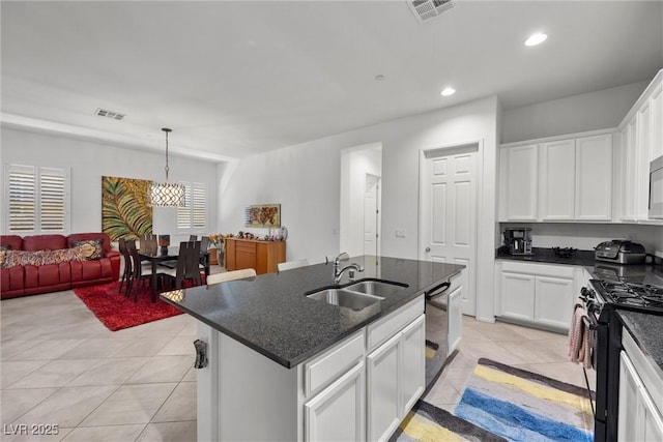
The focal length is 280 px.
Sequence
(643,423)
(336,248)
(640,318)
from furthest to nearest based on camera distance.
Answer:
(336,248) → (640,318) → (643,423)

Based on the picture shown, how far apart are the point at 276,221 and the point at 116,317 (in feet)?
10.8

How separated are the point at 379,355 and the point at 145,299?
4209 mm

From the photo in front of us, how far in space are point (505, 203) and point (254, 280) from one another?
325 cm

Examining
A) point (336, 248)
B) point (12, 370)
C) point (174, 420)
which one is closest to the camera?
point (174, 420)

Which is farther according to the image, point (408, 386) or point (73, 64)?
point (73, 64)

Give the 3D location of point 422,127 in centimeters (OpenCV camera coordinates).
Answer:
(130, -133, 401)

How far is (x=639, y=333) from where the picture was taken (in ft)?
3.87

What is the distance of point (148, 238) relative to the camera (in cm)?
571

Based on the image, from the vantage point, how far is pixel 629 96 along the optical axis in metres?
3.12

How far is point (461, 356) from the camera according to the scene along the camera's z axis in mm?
2635

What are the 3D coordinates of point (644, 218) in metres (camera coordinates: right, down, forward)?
(2.58, -0.02, 2.31)

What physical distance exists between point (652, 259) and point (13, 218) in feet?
29.4

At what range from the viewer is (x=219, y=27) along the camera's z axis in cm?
222

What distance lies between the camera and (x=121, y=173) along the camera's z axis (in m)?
6.06

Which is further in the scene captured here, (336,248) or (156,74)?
(336,248)

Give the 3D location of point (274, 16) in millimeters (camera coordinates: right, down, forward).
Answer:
(-429, -1532, 2096)

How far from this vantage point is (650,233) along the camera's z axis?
294 centimetres

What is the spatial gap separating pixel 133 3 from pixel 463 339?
4.11 metres

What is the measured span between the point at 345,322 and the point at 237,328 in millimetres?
455

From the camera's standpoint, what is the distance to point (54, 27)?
2.21 metres

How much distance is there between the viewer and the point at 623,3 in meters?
1.95

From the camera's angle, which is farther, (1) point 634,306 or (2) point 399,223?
(2) point 399,223
